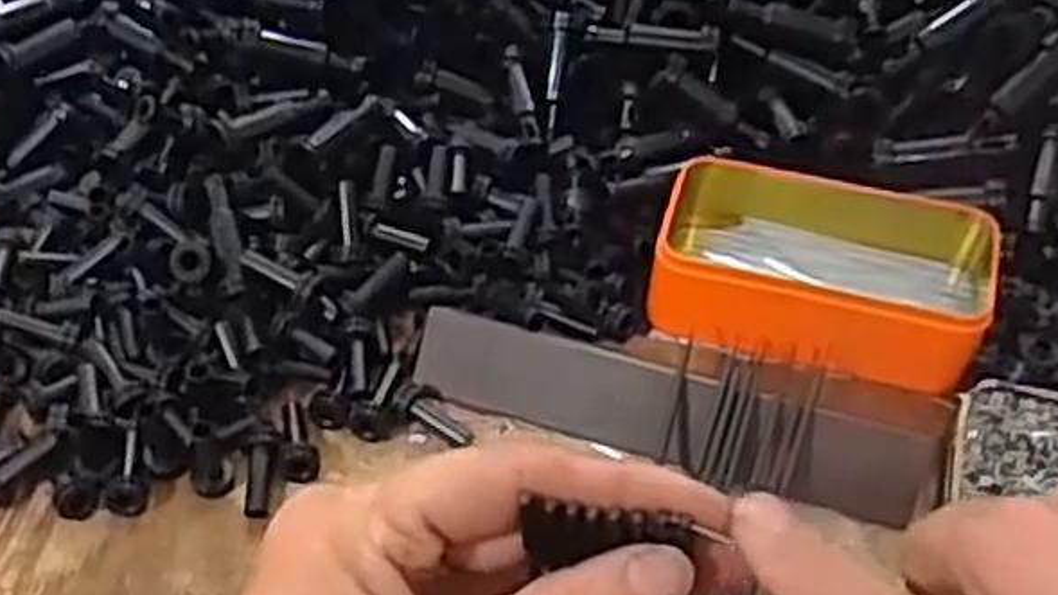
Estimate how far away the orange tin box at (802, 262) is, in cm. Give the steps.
Endpoints: (655, 240), (996, 305)
Real span ≈ 16.2 cm
Apparent span = √((996 - 655)² + (305 - 240)²) = 347 px
Focal length ≈ 1210 px
Distance from the camera = focal length × real span / apparent span = 1210 × 16.2 / 347 = 56.5 cm
